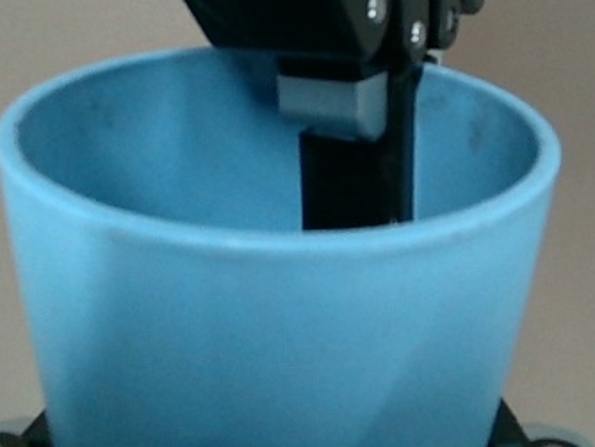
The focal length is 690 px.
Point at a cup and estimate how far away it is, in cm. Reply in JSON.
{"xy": [271, 389], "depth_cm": 8.0}
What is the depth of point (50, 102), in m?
0.110
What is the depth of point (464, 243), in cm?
8.1
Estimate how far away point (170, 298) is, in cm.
7.6
